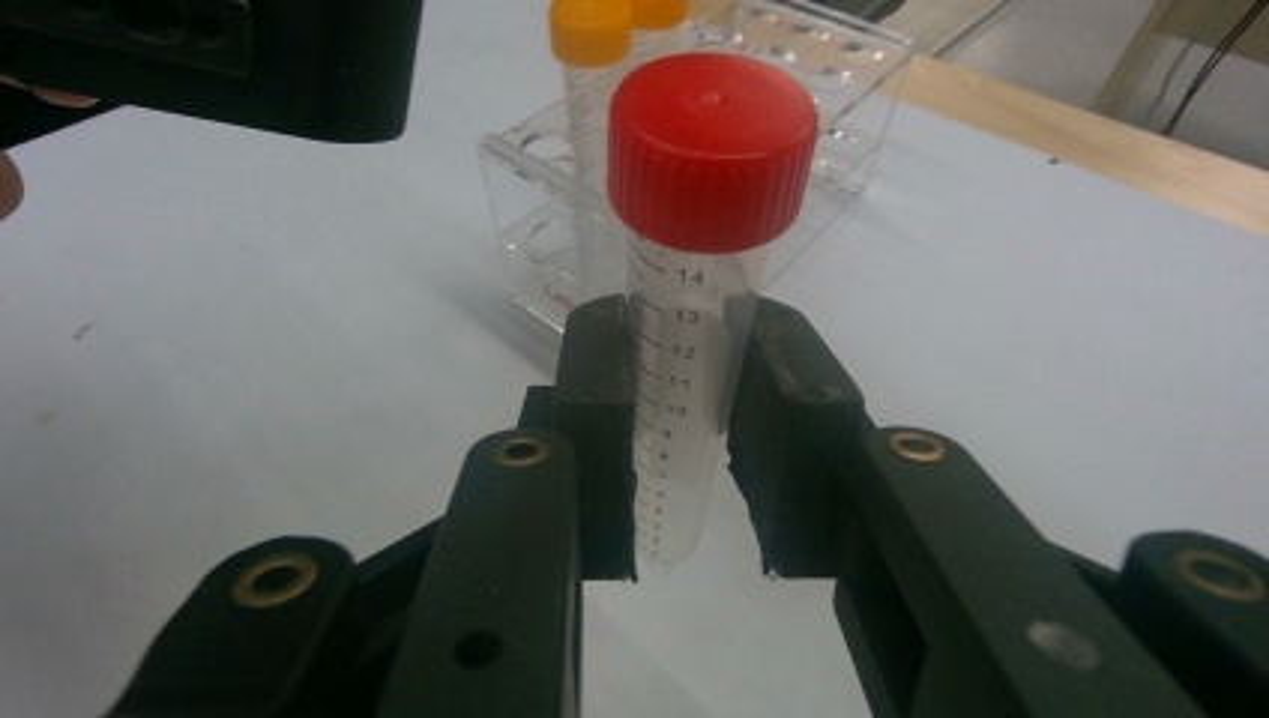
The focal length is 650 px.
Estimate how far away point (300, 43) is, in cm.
6.5
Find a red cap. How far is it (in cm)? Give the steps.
Pixel: (716, 121)
Endpoints: (612, 154), (812, 154)
Apparent span = 812 - 612 = 200 px
Actual span ≈ 1.9 cm
Depth = focal length · actual span / apparent span = 650 · 1.9 / 200 = 6.2 cm
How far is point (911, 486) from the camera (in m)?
0.07
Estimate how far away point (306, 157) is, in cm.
32.3
